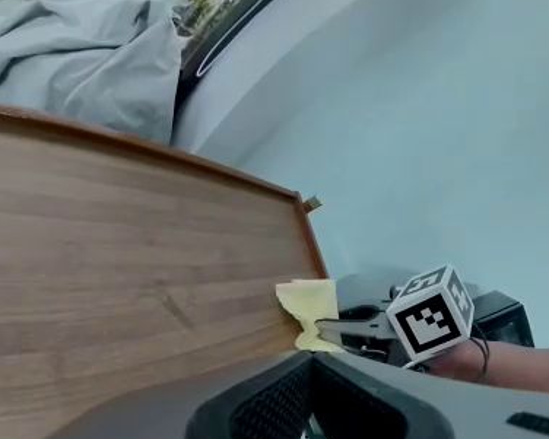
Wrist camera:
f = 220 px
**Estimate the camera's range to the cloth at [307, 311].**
28.1 centimetres

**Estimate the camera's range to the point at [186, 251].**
22.3 centimetres

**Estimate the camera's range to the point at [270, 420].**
6.3 centimetres

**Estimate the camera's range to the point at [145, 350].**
15.0 centimetres

